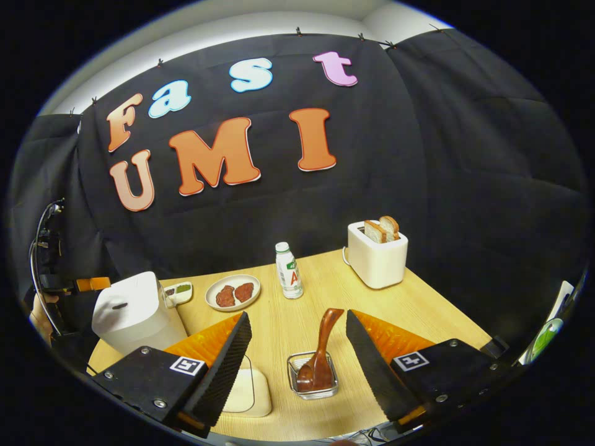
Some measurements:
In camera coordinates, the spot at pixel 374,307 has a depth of 17.9 in.
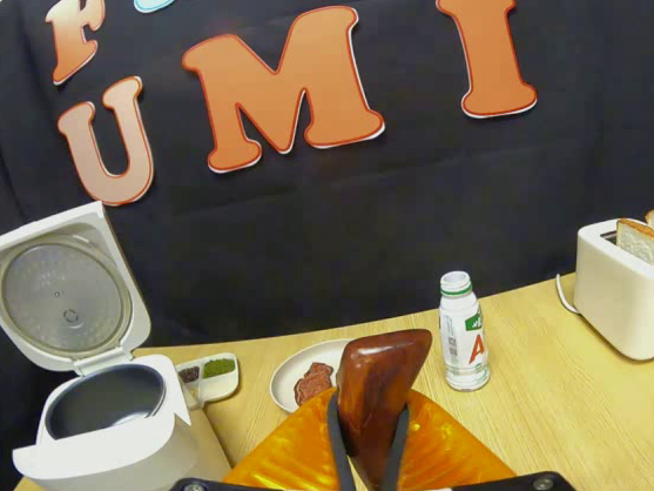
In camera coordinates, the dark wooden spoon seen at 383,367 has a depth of 4.2 in.
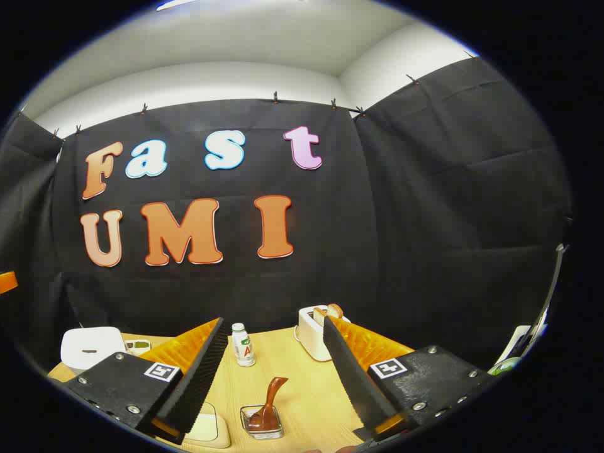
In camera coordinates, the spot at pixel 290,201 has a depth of 36.3 in.
